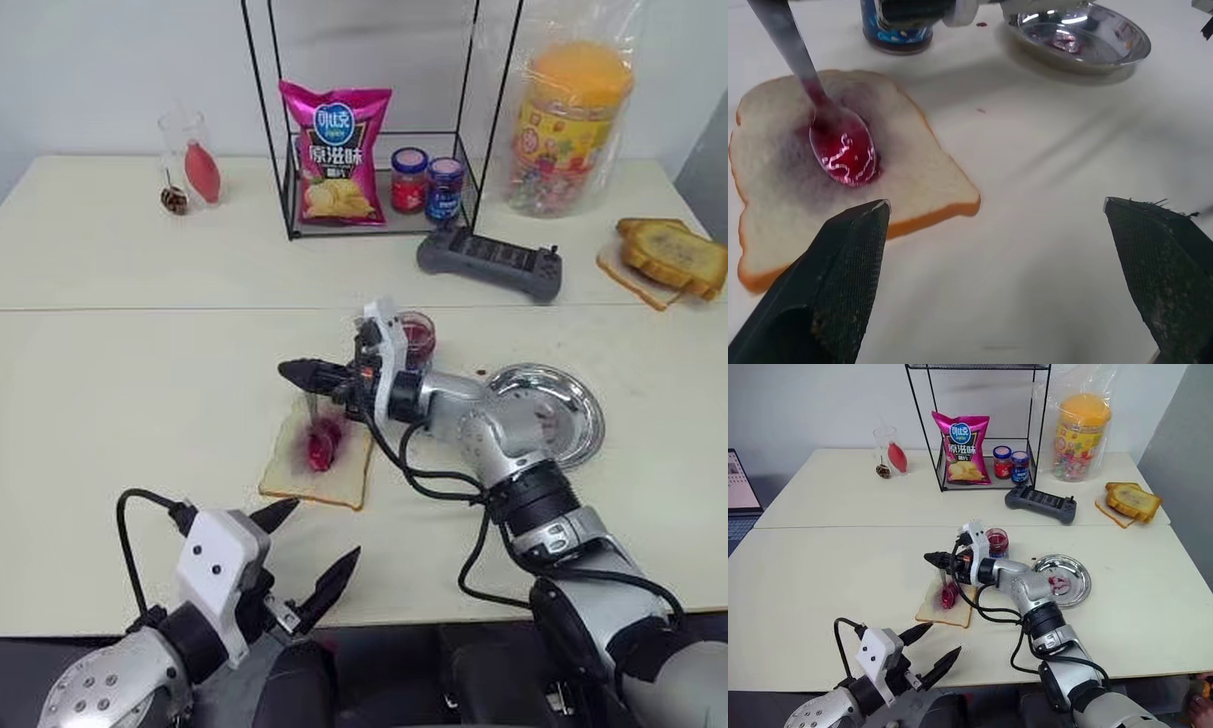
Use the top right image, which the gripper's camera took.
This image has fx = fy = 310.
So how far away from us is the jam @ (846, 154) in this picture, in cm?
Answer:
15.5 cm.
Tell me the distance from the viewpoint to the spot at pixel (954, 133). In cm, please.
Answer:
21.0 cm.
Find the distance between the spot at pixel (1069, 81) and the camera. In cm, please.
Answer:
27.8 cm.
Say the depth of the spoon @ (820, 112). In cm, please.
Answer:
16.9 cm.
